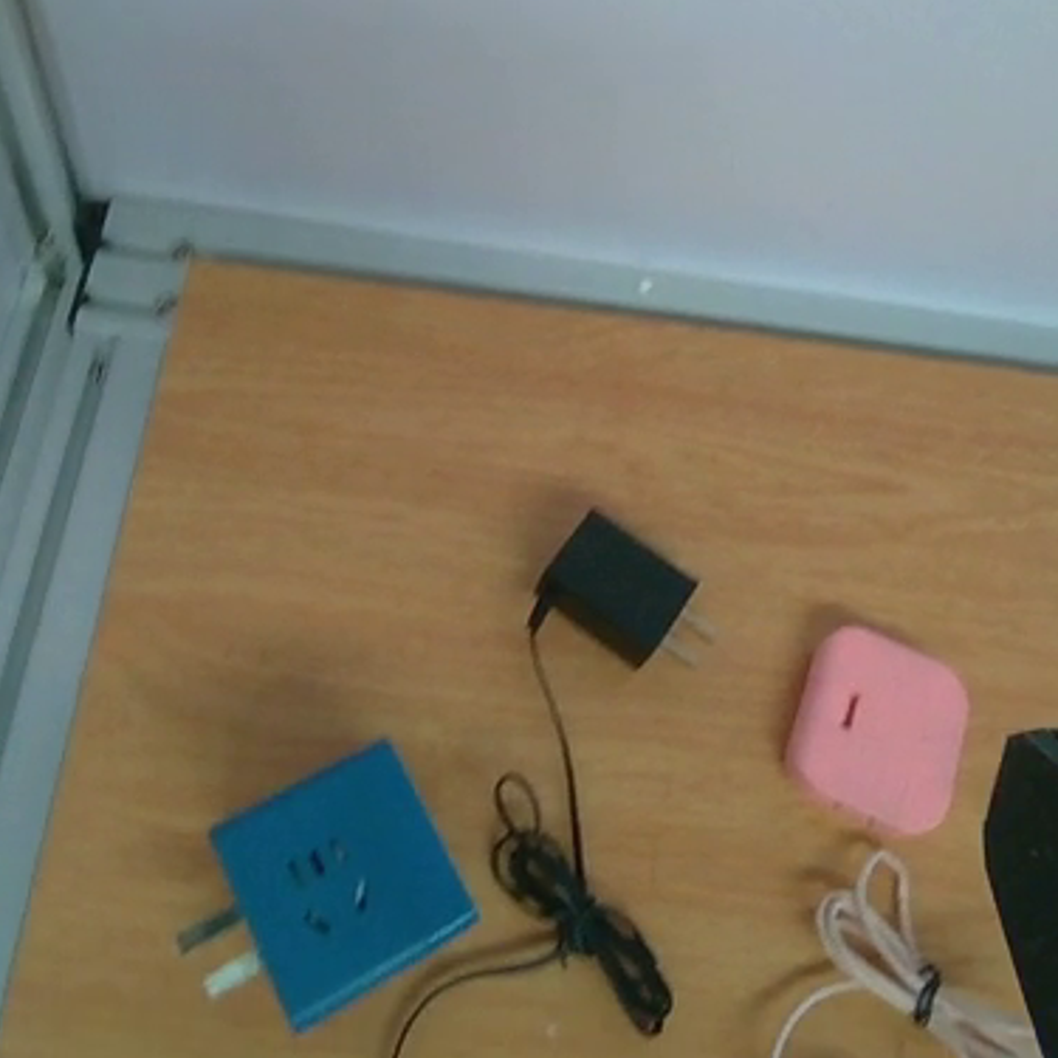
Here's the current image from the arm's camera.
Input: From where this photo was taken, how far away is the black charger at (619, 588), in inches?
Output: 16 inches.
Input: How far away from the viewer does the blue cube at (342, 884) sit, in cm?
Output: 31 centimeters.
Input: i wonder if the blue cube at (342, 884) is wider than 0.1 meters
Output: No.
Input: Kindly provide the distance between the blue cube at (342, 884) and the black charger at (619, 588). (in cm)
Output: 14 centimeters.
